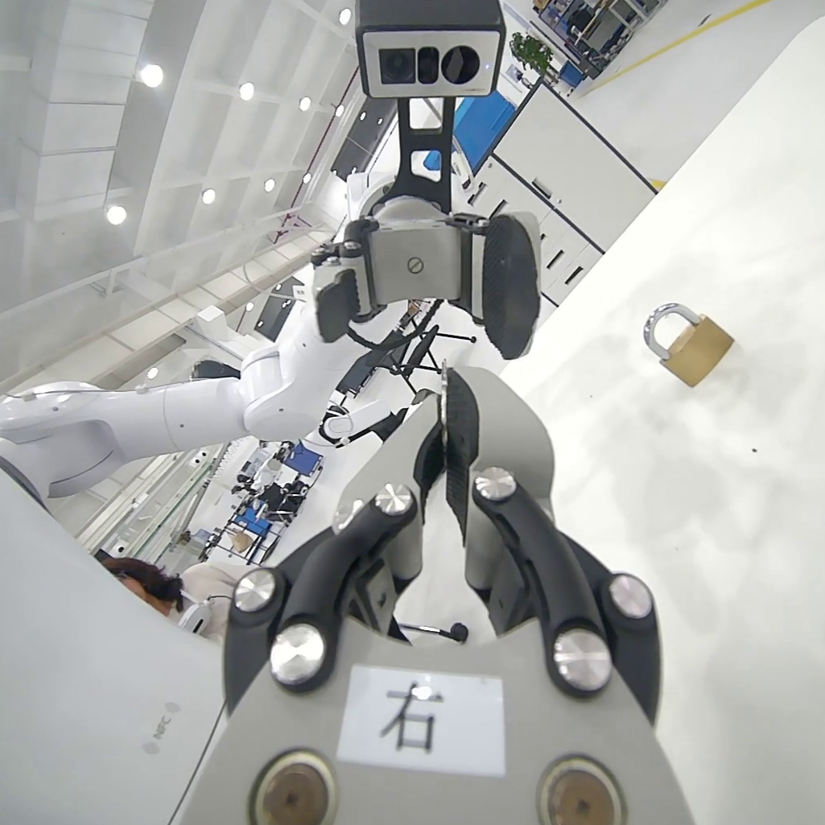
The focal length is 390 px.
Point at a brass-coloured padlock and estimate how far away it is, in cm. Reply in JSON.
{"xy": [693, 346], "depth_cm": 26.3}
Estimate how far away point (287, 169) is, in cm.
557.8
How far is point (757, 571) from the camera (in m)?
0.177
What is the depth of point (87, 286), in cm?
370.3
